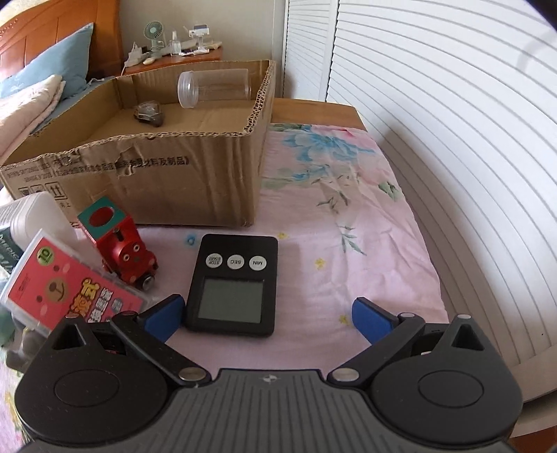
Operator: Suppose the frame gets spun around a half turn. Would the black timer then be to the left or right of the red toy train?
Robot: Left.
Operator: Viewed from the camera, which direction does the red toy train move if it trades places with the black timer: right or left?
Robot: Right.
